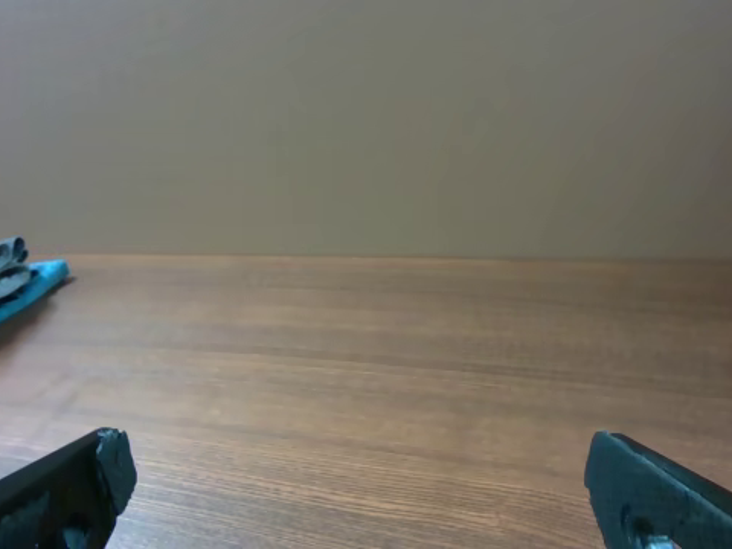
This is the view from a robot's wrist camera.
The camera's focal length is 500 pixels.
Prompt: I'm trying to figure out if the spot at (526, 369) or the spot at (40, 511) is closer to the camera. Which? Reply in plain English.
Response: It's the spot at (40, 511).

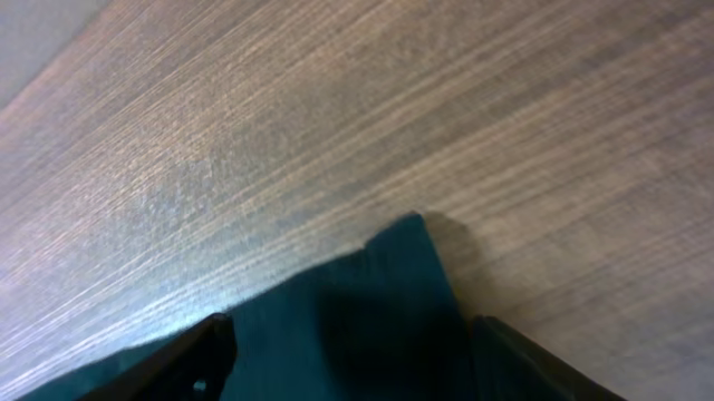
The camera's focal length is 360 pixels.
Prompt: I'm trying to figure out if the spot at (628, 296) or the spot at (87, 345) is closer to the camera. Which? Reply in plain English.
Response: It's the spot at (628, 296).

